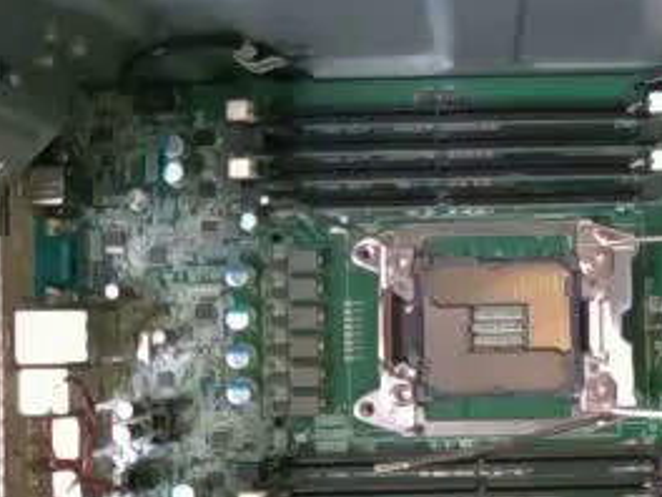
Query: how far is point (241, 124) from point (226, 478) in real life
Report lengths in centimeters.
Result: about 12.7 centimeters
Query: what depth is point (537, 18) at
Report lengths in centimeters.
Result: about 29.1 centimeters
Query: distance camera point (615, 402)
Report lengths in centimeters.
Result: about 33.8 centimeters
Query: How far off is point (61, 212) from whoever took this picture? Report lengths in centimeters.
Result: about 37.0 centimeters
